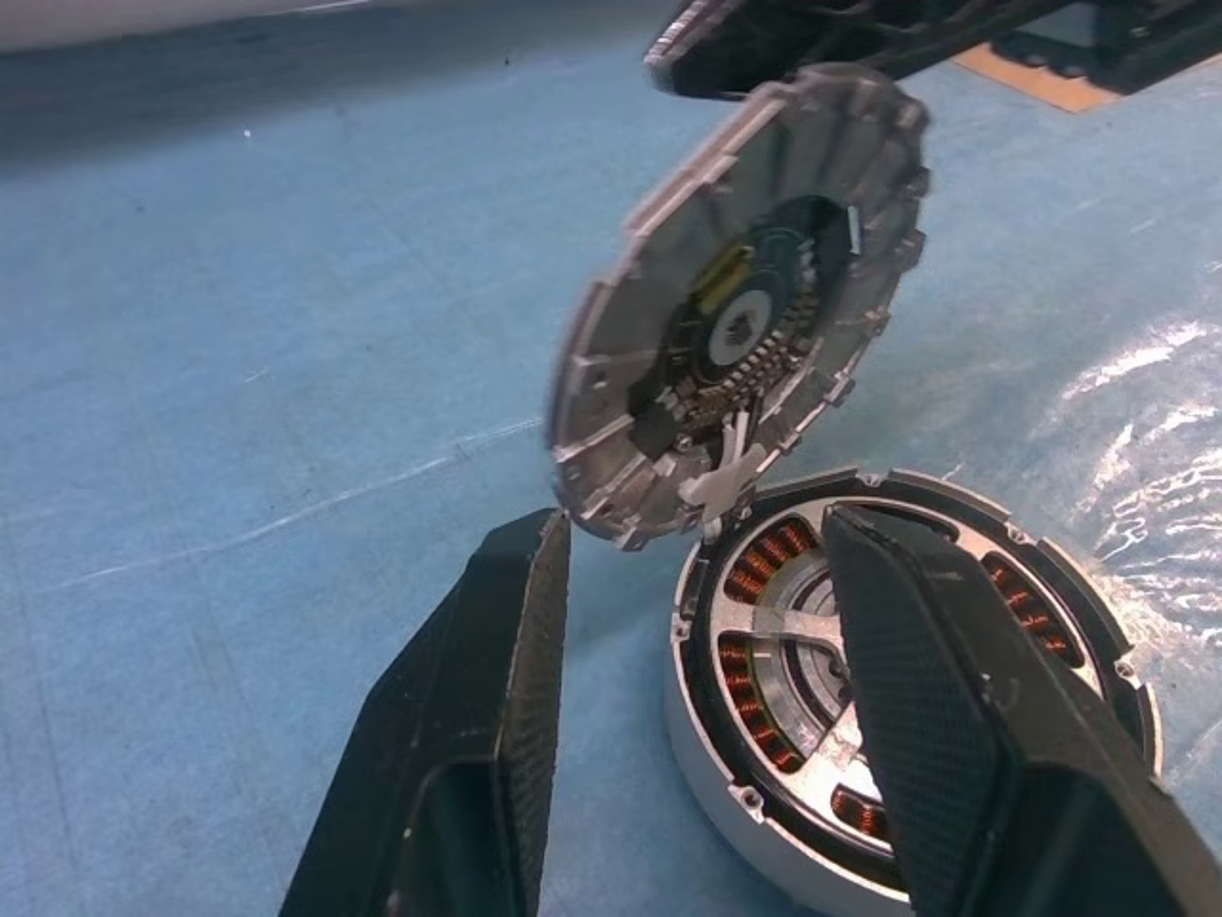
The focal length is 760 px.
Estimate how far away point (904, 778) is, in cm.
8.0
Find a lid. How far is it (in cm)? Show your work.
Location: (739, 310)
Edge pixels: (609, 538), (868, 72)
Size in pixels = √((868 - 609)² + (538 - 72)²) = 533 px
True size ≈ 8.9 cm
Distance = focal length × true size / size in pixels = 760 × 8.9 / 533 = 12.7 cm
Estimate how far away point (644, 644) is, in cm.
18.4
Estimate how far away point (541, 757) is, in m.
0.080
